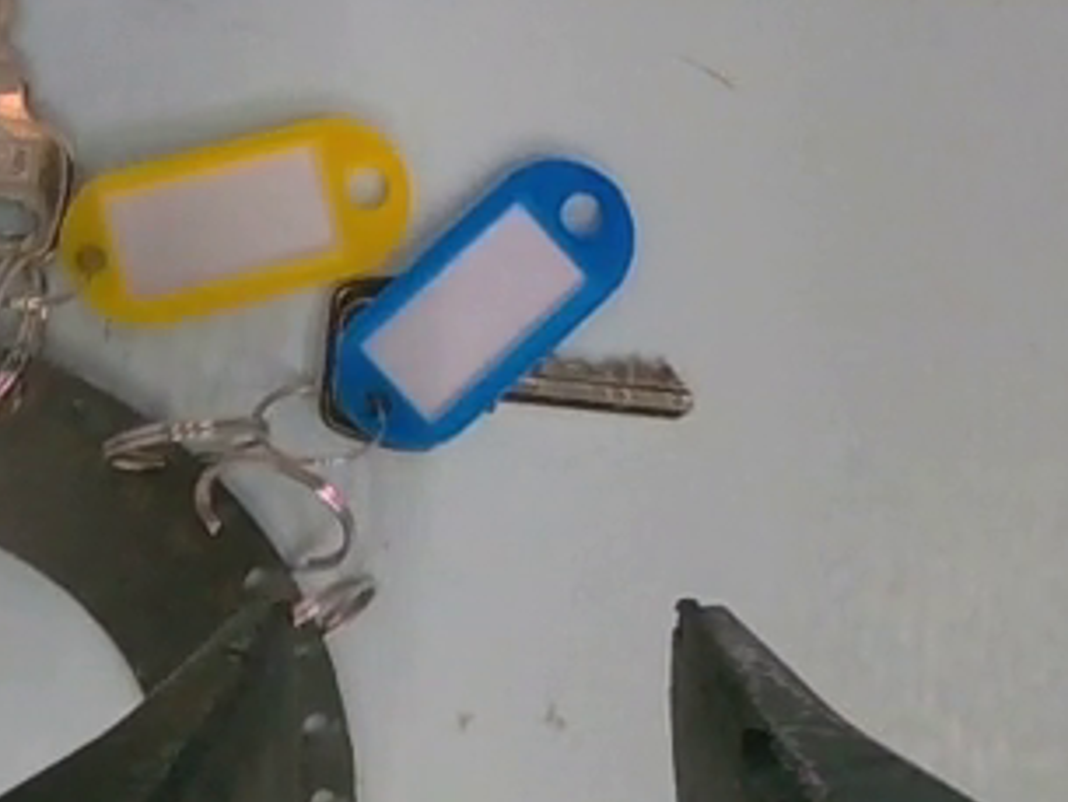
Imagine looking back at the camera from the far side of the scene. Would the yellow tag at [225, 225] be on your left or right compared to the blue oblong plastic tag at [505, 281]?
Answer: right
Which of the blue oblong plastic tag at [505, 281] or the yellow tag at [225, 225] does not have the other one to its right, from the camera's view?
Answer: the blue oblong plastic tag
